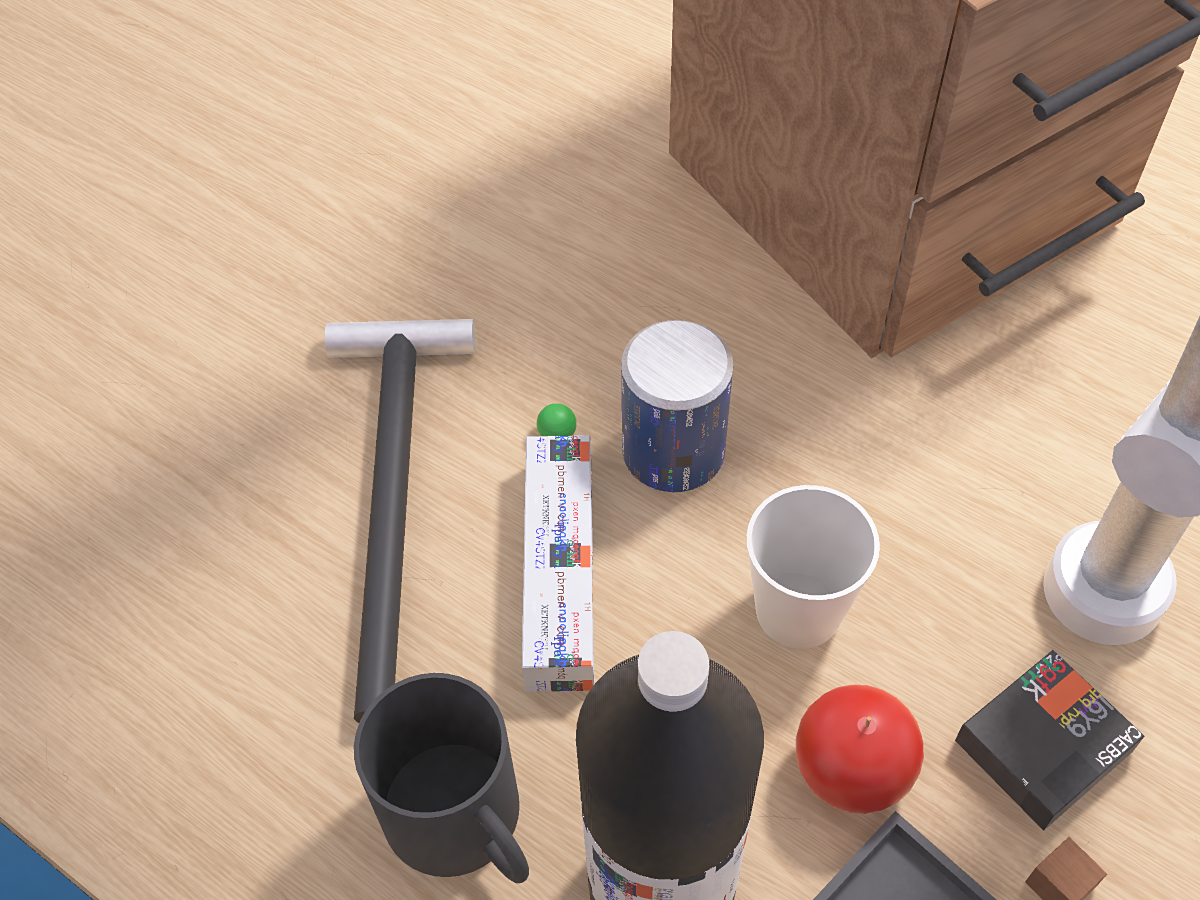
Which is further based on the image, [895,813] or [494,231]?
[494,231]

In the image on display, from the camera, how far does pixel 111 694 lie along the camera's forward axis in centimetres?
94.0

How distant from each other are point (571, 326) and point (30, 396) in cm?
41.0

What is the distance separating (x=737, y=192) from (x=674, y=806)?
0.617 m

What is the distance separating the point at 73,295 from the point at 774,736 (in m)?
0.645

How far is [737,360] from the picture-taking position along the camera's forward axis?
108.1 cm

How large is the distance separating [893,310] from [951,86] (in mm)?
214

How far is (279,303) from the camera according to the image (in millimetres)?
1121

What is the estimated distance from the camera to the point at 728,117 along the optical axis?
3.564 ft

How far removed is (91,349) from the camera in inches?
43.27

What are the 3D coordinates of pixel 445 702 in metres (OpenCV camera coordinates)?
(-0.092, 0.151, 0.856)

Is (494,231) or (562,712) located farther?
(494,231)

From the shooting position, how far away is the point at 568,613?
923mm

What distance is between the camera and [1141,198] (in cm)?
104.3

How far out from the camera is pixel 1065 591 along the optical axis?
0.931 meters

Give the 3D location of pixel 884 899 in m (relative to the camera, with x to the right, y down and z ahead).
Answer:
(0.169, 0.267, 0.853)

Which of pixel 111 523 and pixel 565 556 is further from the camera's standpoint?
pixel 111 523
